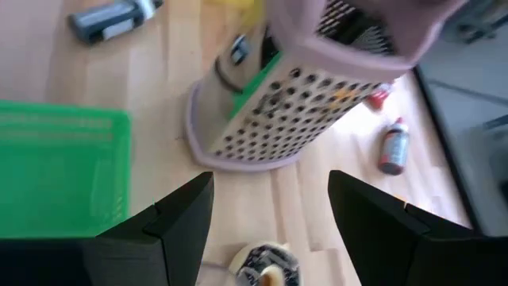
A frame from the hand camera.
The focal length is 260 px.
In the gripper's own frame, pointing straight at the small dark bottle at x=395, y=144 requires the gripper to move down.
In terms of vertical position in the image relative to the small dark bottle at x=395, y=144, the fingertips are further down.
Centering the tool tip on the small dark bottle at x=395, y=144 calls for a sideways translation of 22.4 cm right.
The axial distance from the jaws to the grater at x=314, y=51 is 6.5 cm.
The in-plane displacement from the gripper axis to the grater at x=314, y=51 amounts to 2.5 cm right and 5.2 cm up.
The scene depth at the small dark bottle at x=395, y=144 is 42.5 cm.
